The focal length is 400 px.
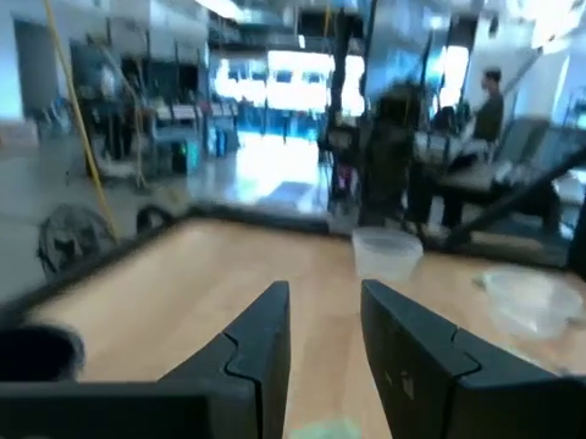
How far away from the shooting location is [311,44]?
15.675 ft

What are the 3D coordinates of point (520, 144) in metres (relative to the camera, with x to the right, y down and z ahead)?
(1.452, -0.479, 2.533)

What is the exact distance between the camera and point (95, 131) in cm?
422.9

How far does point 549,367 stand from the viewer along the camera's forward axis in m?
0.42

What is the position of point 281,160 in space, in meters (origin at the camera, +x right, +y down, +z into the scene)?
(-0.146, -0.727, 4.872)

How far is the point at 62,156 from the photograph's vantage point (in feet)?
17.21

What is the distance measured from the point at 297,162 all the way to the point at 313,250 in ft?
13.78

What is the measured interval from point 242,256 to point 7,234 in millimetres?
3183

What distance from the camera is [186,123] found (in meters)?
4.75

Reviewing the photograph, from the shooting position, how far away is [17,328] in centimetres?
26.5

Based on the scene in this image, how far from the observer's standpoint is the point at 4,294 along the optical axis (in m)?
2.15

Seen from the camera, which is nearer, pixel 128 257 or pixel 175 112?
pixel 128 257

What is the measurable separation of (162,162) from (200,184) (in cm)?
86.8

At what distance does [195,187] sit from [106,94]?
4.661 ft

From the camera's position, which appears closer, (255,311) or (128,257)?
(255,311)

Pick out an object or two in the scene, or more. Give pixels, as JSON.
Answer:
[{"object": "seated person", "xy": [488, 104]}]

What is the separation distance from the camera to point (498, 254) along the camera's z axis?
72.5 centimetres

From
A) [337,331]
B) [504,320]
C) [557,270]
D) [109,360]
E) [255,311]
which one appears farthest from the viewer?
[557,270]
